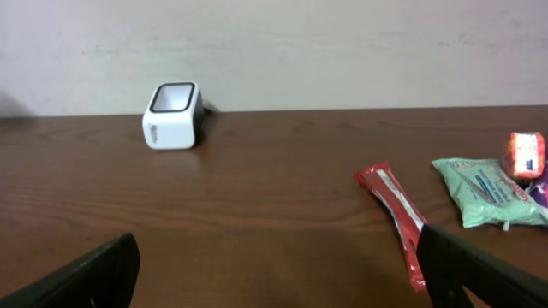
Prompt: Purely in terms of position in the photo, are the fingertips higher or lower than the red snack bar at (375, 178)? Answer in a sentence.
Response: The fingertips are lower in the photo.

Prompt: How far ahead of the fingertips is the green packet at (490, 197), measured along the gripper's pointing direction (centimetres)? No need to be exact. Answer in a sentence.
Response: The approach-axis offset between the TCP and the green packet at (490, 197) is 20 centimetres.

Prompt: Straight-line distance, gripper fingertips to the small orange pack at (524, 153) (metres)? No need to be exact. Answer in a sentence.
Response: The separation between the fingertips and the small orange pack at (524, 153) measures 0.38 metres.

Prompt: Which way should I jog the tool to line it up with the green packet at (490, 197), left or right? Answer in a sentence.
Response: Measured against the claw, the green packet at (490, 197) lies right.

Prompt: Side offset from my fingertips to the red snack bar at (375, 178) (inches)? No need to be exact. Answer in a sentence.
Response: Laterally, the red snack bar at (375, 178) lies away from the gripper tips by 5 inches to the right.

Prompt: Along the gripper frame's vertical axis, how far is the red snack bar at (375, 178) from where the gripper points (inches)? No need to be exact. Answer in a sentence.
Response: The up/down move of the end effector in its own frame that lines it up with the red snack bar at (375, 178) is 5 inches down.

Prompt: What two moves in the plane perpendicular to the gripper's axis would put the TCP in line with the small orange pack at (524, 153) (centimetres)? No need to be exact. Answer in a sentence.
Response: The alignment correction needed for the small orange pack at (524, 153) in the tool frame is 30 centimetres to the right and 7 centimetres down.

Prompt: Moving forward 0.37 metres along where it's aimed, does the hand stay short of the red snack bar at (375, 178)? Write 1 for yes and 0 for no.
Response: 0

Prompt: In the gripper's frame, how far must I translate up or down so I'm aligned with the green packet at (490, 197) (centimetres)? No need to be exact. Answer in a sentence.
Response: The up/down move of the end effector in its own frame that lines it up with the green packet at (490, 197) is 11 centimetres down.

